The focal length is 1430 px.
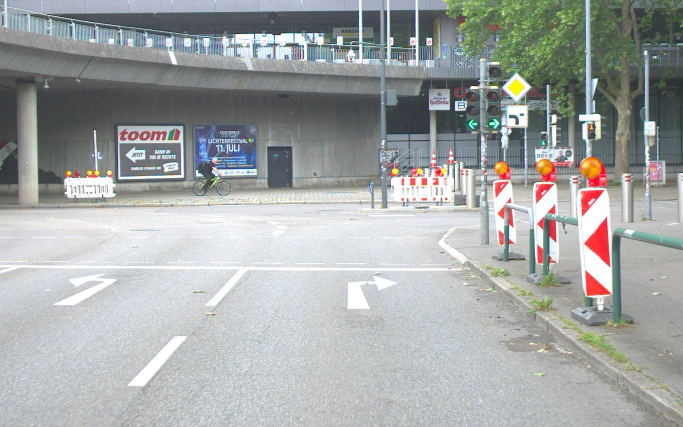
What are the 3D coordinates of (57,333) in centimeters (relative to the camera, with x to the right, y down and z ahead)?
(-262, 110, 1326)

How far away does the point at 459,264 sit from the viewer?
23.5 metres

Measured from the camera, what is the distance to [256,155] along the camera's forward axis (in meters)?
72.8

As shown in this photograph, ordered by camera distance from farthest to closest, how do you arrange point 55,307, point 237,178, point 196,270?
point 237,178 > point 196,270 > point 55,307

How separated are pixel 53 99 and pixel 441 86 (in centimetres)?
2168

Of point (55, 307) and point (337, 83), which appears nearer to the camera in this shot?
point (55, 307)

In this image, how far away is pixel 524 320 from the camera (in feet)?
49.8

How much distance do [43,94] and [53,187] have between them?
986cm

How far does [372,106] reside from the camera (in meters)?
77.2

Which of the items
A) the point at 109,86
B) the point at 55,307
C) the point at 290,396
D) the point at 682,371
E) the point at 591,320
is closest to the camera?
the point at 290,396

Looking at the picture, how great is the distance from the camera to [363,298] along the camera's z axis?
17396mm

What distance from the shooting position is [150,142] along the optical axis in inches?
2728

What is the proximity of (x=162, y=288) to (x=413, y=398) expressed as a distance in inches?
359

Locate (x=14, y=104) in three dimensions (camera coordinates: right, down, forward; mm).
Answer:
(-15529, -5166, 68304)

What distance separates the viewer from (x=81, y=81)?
63.2 metres

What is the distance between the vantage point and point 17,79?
60.2 metres

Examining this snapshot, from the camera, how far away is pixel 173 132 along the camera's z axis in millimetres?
70031

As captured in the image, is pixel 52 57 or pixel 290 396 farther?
pixel 52 57

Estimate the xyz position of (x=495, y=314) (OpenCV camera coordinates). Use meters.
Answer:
(1.68, 1.10, 15.70)

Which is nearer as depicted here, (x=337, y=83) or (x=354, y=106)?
(x=337, y=83)

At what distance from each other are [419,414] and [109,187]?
52.5m

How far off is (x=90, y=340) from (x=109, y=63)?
4894cm

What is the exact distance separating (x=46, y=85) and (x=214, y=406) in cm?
5181
